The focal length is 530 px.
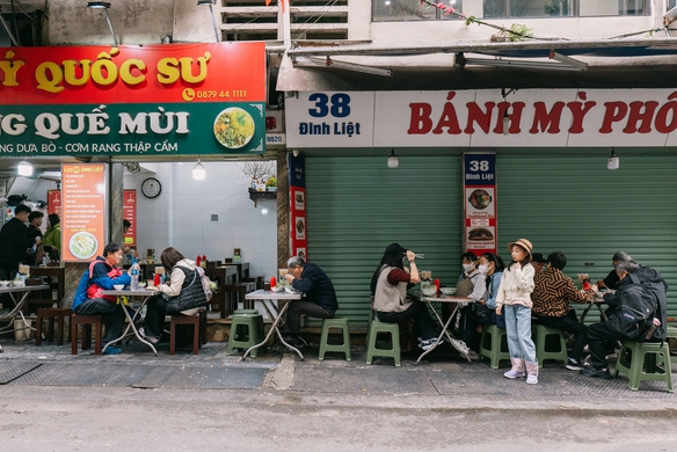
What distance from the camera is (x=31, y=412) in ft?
17.3

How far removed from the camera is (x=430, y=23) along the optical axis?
27.7ft

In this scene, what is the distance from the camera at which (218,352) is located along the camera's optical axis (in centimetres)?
787

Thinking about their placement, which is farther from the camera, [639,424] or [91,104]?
[91,104]

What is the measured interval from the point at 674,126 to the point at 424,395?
19.1 feet

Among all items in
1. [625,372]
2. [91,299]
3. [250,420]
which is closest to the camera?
[250,420]

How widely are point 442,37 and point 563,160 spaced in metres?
2.90

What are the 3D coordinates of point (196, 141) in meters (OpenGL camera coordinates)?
(-2.25, 1.33, -8.35)

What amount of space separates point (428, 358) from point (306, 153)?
380cm

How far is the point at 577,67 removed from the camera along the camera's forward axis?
7617mm

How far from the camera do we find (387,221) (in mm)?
8941

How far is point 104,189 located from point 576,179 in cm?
786

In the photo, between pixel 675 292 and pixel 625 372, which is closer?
pixel 625 372

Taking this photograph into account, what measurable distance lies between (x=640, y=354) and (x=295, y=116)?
18.7 ft

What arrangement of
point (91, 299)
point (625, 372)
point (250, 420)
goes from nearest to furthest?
point (250, 420), point (625, 372), point (91, 299)

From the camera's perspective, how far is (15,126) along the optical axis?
8338 mm

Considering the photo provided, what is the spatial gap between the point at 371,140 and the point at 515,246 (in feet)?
9.56

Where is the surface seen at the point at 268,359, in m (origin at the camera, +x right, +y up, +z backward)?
(-1.00, -1.90, -7.46)

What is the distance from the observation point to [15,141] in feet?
27.4

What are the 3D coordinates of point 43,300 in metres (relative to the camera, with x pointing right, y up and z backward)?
(-5.02, -1.27, -8.91)

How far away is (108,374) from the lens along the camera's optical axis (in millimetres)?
6629

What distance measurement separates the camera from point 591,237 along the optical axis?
8882mm

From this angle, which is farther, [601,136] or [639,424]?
[601,136]
